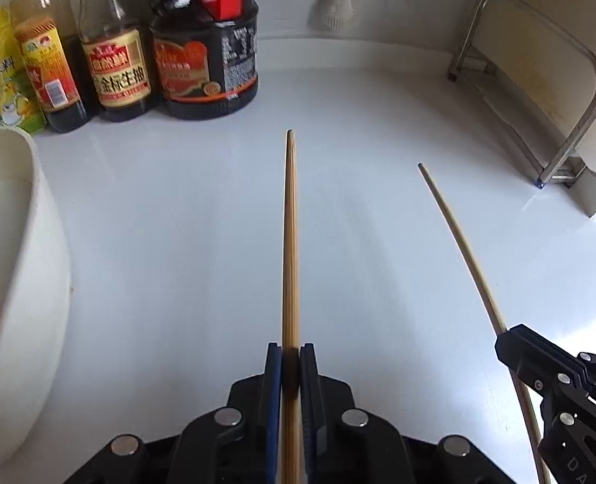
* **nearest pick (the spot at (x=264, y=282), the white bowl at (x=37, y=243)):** The white bowl at (x=37, y=243).
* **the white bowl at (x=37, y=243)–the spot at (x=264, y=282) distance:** 6 inches.
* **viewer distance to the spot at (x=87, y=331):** 7 inches.
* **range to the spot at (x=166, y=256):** 8 inches.
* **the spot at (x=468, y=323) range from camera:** 8 inches.
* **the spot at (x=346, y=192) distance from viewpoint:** 10 inches.
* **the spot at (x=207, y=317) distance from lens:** 8 inches.
